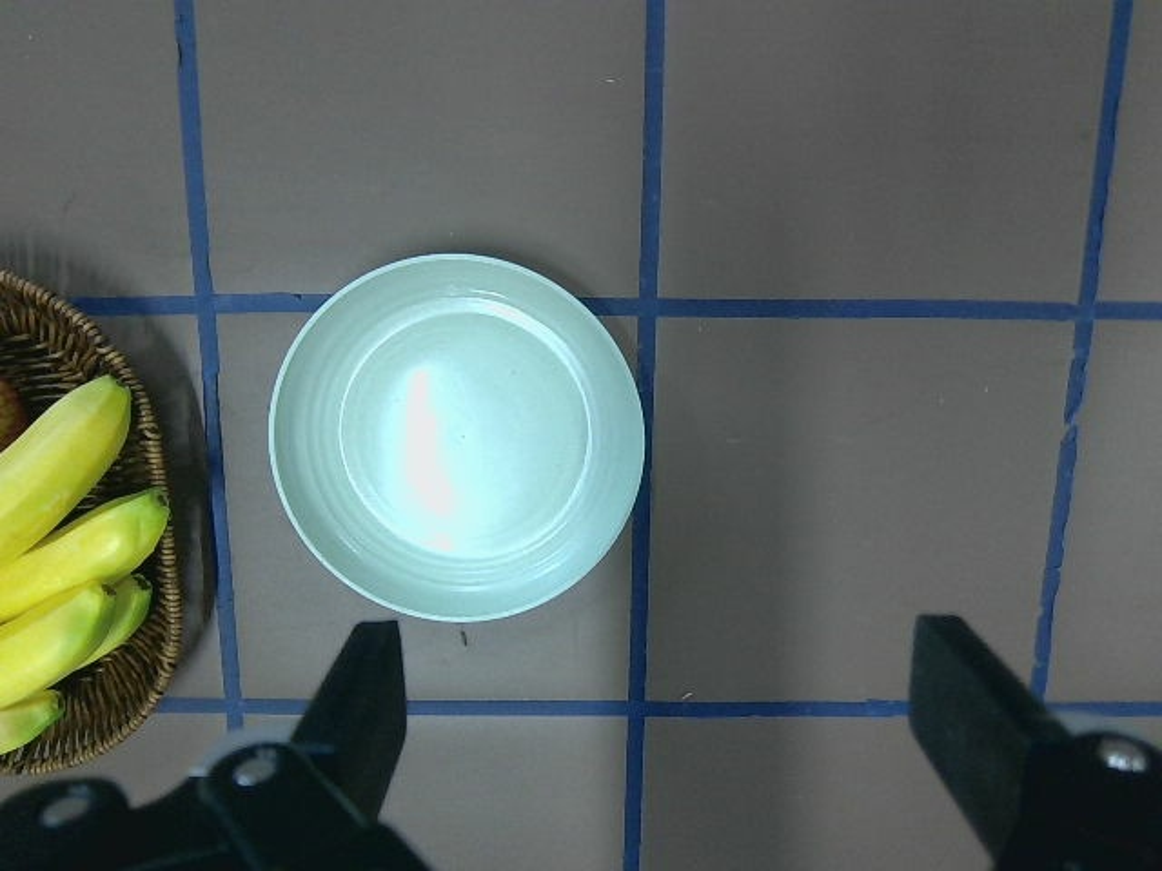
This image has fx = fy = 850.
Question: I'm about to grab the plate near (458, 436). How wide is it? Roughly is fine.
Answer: 20 cm.

